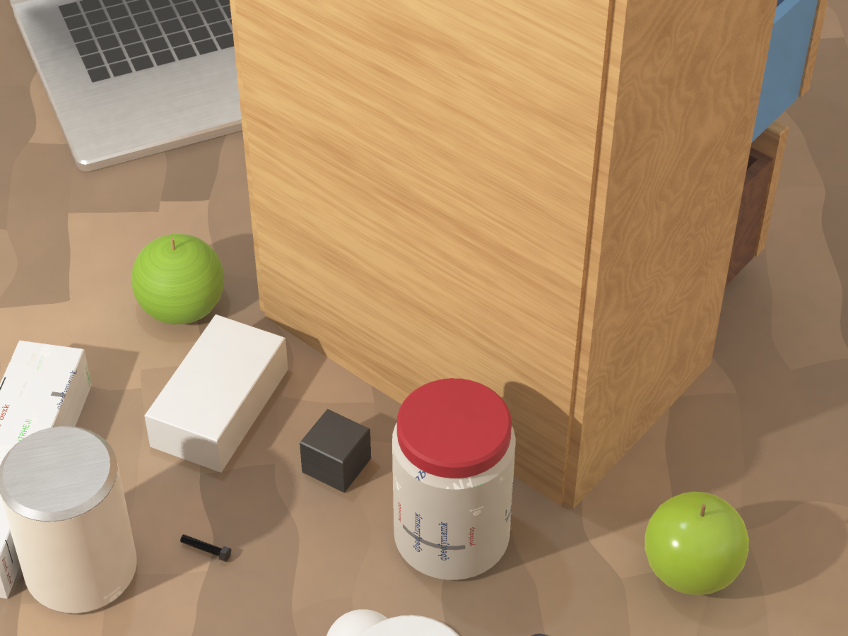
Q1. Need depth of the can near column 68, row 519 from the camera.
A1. Its depth is about 108.3 cm.

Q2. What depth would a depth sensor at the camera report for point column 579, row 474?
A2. 119.5 cm, roughly.

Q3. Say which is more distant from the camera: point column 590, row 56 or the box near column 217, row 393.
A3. Farther: the box near column 217, row 393

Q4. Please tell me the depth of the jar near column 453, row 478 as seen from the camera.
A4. 109.9 cm from the camera.

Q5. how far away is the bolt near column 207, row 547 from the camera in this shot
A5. It's about 118.9 cm away.

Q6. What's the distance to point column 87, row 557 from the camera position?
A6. The camera is 111.7 cm from point column 87, row 557.

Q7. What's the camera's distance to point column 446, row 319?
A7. Around 117.6 cm.

